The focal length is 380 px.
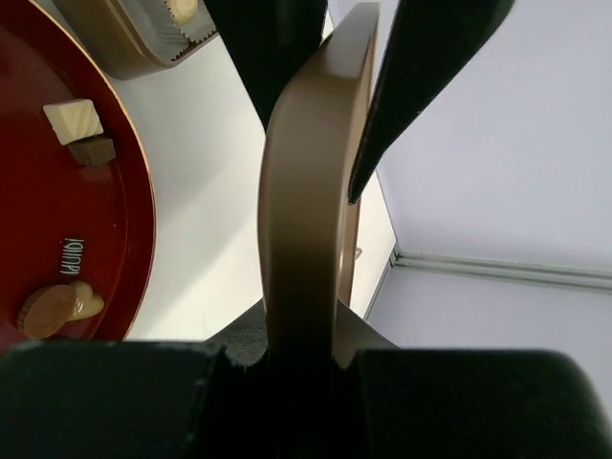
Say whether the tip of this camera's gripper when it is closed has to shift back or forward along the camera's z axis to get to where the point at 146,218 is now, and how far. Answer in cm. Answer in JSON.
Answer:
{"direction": "forward", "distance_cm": 14.1}

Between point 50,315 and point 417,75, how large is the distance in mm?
261

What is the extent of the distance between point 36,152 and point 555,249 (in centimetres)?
78.6

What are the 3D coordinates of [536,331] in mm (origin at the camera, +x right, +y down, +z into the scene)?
(410, 183, 664)

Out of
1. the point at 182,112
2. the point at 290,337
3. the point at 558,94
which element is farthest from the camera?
the point at 558,94

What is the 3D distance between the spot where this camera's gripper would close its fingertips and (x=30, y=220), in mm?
201

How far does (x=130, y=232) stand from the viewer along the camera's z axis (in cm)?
29.5

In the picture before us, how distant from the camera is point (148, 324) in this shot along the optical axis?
32.1 cm

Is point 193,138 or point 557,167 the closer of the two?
point 193,138

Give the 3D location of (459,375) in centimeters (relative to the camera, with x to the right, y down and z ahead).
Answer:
(1.3, 1.3, 3.3)

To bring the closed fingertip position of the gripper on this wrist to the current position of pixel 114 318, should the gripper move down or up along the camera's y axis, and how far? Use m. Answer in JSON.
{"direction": "down", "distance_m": 0.050}

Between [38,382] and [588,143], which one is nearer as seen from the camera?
[38,382]

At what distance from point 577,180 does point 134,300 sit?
0.643m

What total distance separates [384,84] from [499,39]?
50.9cm

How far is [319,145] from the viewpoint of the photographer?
0.057 m

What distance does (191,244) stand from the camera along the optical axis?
1.163ft

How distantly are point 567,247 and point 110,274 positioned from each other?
73.8cm

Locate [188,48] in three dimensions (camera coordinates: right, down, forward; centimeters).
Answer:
(-9.5, -14.4, 29.6)

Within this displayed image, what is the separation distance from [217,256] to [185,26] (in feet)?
0.695

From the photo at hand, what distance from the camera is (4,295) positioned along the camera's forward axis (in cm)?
23.2

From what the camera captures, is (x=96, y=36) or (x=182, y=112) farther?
(x=182, y=112)

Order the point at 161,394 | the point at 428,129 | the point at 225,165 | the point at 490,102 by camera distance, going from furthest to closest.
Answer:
the point at 428,129
the point at 490,102
the point at 225,165
the point at 161,394

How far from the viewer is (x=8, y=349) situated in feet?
0.773

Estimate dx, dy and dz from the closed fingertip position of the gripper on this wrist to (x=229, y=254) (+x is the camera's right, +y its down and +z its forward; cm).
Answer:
(-8.0, 0.9, 24.7)

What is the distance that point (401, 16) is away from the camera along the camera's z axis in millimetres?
79

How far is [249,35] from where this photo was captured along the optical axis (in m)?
0.091

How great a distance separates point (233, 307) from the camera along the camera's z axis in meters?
0.406
